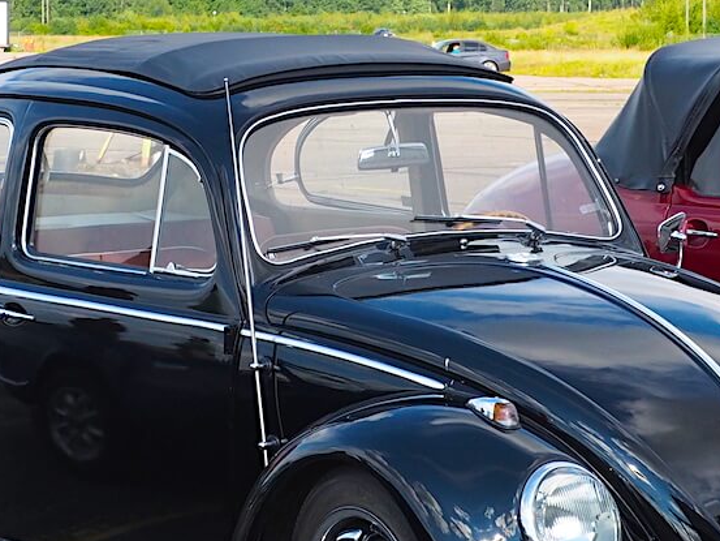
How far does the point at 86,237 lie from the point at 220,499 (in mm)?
1056

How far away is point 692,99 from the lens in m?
8.03

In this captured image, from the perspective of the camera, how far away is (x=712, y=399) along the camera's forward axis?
4.81m

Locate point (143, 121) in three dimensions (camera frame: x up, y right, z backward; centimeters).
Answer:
(45, -65, -574)

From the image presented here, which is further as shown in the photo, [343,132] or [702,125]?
[702,125]

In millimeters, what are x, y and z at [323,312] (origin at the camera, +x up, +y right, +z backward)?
(-114, -99, -5178)

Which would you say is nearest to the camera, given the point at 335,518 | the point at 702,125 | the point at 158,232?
the point at 335,518

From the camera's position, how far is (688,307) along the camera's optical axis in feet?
17.5

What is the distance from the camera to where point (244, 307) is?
533cm

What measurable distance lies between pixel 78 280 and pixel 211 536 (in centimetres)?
95

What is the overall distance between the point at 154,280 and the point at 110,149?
58 centimetres

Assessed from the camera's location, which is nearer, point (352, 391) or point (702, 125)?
point (352, 391)

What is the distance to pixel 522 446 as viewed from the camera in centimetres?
458

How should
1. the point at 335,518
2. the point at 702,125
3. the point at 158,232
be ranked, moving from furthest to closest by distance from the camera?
1. the point at 702,125
2. the point at 158,232
3. the point at 335,518

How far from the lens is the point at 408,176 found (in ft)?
19.4

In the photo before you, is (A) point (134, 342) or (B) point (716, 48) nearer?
(A) point (134, 342)

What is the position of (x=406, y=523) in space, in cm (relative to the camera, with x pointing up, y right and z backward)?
(-61, 11, -456)

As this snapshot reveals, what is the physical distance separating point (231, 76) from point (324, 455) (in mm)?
1385

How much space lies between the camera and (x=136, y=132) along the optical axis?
5.78 meters

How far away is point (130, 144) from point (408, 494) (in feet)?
5.88

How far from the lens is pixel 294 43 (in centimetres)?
603

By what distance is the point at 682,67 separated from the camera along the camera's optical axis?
8.22 meters

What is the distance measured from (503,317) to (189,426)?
969 mm
